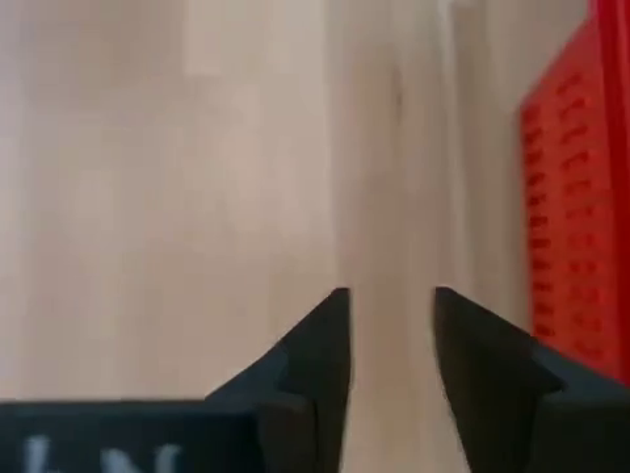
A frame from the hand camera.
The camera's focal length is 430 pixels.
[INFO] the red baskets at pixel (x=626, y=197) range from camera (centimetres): 12.3
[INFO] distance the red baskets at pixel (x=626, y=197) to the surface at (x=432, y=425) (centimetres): 21.6
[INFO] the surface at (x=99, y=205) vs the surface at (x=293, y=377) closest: surface at (x=293, y=377)
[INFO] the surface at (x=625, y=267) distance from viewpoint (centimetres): 12.5
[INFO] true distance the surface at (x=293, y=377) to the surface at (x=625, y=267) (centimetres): 11.8
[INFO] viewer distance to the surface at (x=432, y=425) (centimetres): 28.6
